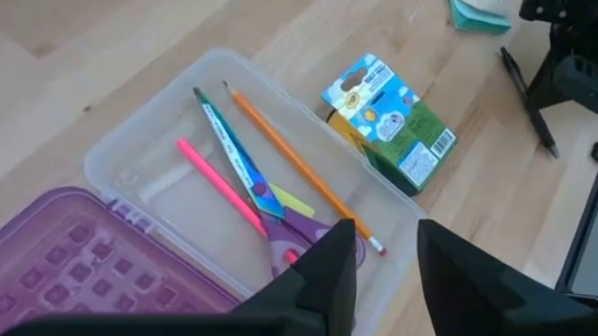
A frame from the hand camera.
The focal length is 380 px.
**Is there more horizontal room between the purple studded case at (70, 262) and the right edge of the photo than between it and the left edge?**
yes

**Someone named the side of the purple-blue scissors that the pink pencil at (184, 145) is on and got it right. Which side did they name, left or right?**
left

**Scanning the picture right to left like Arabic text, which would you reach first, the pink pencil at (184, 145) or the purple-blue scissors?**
the purple-blue scissors

